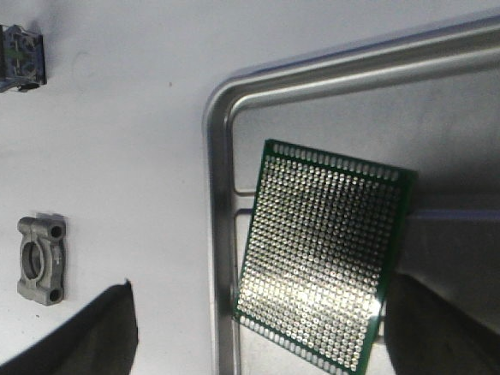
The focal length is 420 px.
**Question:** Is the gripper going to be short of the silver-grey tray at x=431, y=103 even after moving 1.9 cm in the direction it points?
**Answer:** yes

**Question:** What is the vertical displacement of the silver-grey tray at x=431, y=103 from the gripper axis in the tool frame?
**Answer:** 5.1 cm up

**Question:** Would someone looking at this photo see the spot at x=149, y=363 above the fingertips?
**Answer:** no

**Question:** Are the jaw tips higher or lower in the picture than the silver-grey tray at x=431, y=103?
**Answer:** lower

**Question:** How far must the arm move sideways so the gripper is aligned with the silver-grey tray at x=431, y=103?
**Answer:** 5.3 cm right

